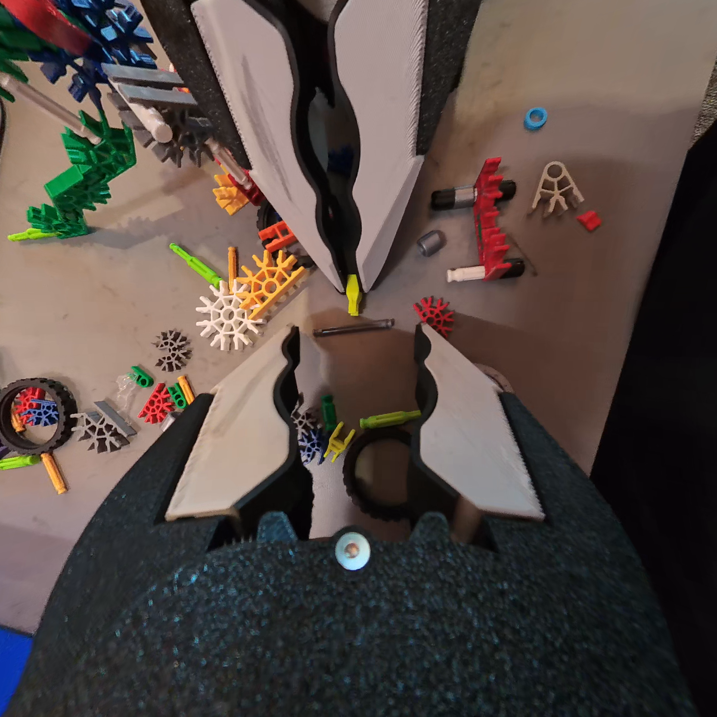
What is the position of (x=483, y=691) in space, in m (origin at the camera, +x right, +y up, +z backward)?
(0.016, -0.042, -0.038)

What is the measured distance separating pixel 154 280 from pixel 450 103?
0.608ft

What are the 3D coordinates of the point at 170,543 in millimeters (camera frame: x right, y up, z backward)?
(-35, -34, -56)

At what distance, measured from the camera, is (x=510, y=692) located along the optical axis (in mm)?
38

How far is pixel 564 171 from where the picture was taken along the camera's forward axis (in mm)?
139

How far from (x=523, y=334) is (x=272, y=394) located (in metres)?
0.122

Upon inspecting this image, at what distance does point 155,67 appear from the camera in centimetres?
11.4

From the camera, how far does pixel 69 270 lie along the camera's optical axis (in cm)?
17.8

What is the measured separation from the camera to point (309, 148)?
0.368 ft

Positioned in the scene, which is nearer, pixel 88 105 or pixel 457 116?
pixel 457 116

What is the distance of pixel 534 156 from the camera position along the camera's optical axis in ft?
0.484

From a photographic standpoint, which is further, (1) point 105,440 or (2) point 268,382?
(1) point 105,440

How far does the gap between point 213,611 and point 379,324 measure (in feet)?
0.410

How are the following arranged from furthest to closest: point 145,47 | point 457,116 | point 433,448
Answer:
1. point 457,116
2. point 145,47
3. point 433,448

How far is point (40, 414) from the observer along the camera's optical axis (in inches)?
6.83

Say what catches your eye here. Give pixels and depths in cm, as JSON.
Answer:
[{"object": "black tyre", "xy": [378, 475], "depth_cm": 15.3}, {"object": "white snowflake connector", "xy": [229, 316], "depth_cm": 16.4}, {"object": "thin dark grey rod", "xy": [353, 326], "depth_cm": 15.5}, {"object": "small red connector", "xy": [434, 315], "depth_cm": 14.8}, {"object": "yellow connector", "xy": [271, 285], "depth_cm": 15.5}]

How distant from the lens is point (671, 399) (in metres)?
0.120

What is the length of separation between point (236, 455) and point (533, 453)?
0.072 metres
